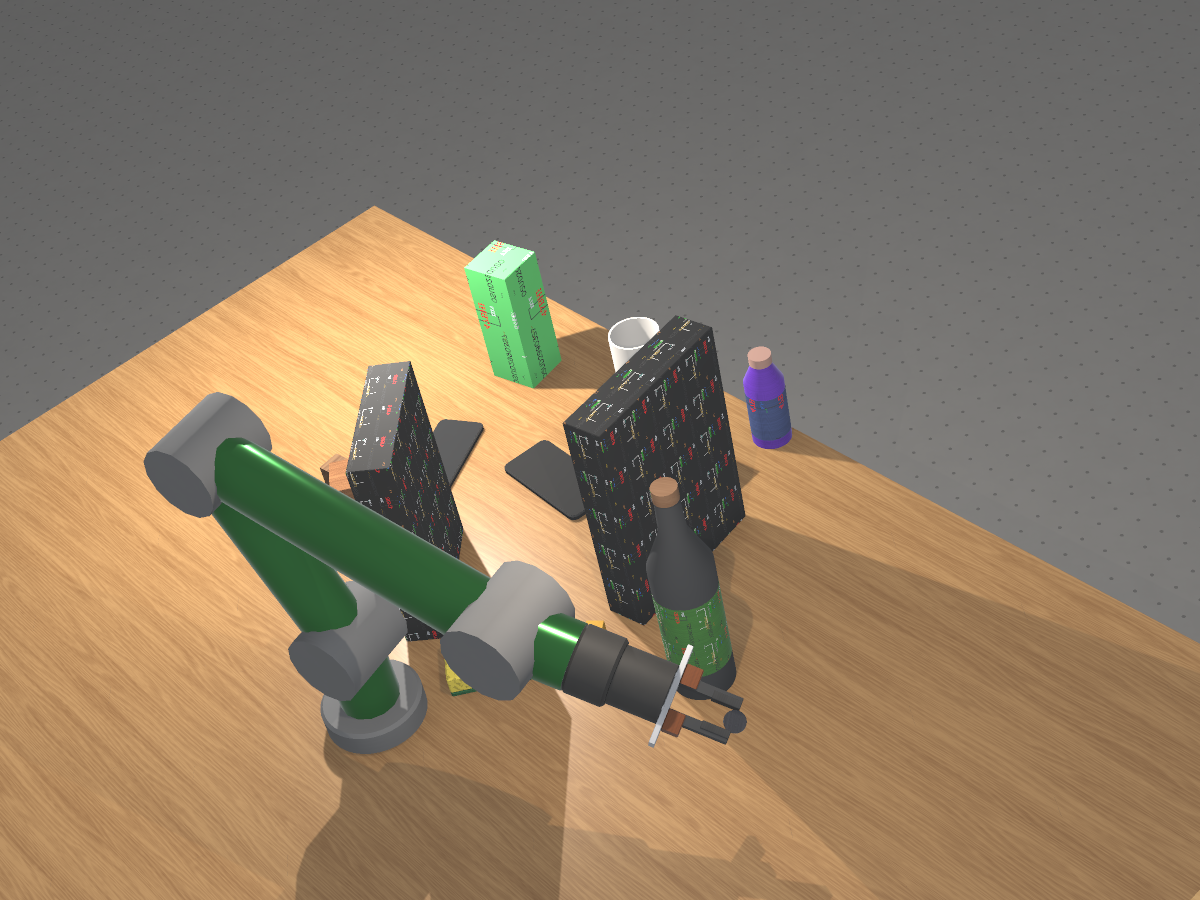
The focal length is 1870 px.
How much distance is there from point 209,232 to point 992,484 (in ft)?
6.47

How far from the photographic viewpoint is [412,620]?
2.27 m

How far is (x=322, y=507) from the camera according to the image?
6.280 ft

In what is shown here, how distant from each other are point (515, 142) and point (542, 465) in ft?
6.48

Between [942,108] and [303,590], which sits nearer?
[303,590]

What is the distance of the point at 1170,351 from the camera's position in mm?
3375

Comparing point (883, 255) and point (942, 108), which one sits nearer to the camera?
point (883, 255)

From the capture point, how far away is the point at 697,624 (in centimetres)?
206.4

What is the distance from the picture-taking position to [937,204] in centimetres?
384.0

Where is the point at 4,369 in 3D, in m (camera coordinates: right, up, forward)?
(-1.275, 0.172, 4.002)

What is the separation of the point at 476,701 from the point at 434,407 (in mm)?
567

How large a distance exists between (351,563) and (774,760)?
528 millimetres

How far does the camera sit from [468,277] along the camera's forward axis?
2.55m

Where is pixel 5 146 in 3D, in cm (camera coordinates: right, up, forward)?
(-151.1, 77.1, 475.1)

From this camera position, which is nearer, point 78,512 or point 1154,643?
point 1154,643

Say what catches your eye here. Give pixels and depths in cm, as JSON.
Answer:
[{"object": "box", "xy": [513, 313], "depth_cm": 254.2}, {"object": "bottle", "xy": [766, 401], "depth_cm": 239.1}]

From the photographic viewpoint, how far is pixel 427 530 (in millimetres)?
2247

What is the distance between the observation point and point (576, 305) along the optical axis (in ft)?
12.48
